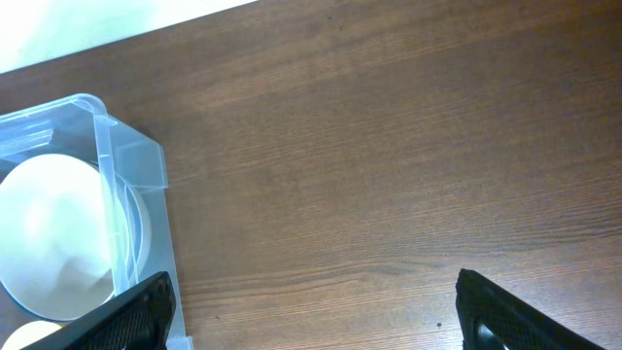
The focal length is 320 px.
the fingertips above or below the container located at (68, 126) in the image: Below.
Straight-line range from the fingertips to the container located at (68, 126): 410mm.
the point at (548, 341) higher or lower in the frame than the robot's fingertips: Lower.
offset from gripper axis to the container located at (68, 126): 289mm left, 33mm down.
